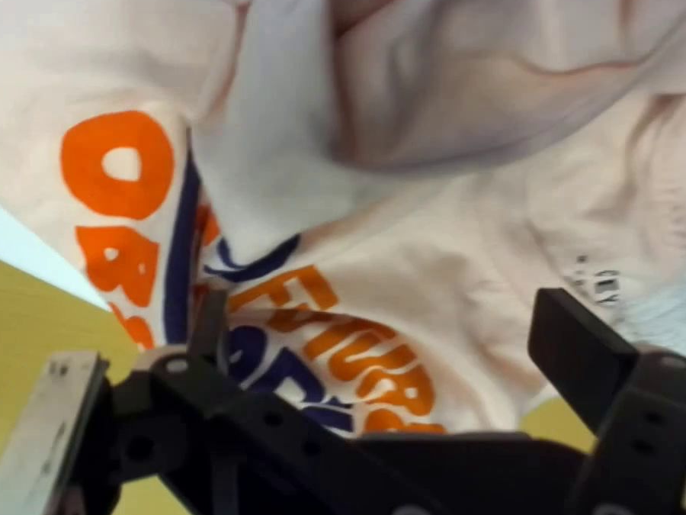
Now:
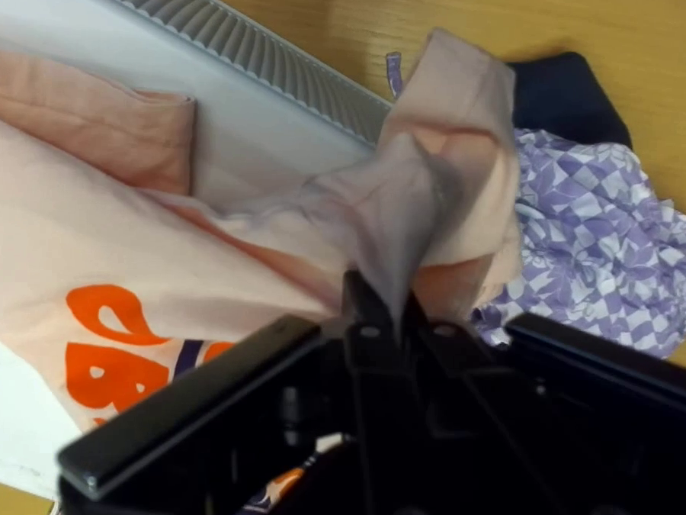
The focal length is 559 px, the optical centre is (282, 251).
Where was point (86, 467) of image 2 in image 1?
on the gripper
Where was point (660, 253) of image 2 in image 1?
out of view
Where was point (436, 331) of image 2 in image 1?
moved
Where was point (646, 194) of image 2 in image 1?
out of view
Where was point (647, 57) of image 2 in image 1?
out of view
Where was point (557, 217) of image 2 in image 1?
out of view
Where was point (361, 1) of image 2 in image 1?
out of view
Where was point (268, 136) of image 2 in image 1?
out of view
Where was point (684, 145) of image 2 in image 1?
out of view
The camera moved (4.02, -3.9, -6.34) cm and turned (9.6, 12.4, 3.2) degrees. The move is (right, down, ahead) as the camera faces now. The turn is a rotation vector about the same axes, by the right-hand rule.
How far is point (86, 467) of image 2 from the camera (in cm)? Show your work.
Same point in image 1: it moves with the camera, so can't triangulate
Depth: about 8.5 cm
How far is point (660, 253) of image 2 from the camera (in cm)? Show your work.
Same point in image 1: out of view, so can't triangulate
Depth: about 38.4 cm
